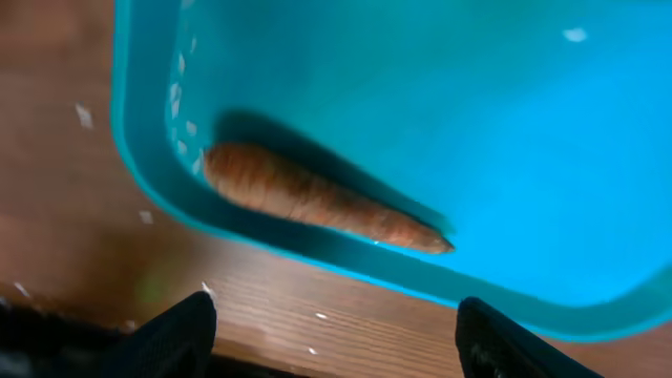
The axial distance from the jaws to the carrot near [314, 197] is six centimetres.
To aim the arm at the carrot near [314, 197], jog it one centimetre left and one centimetre up.
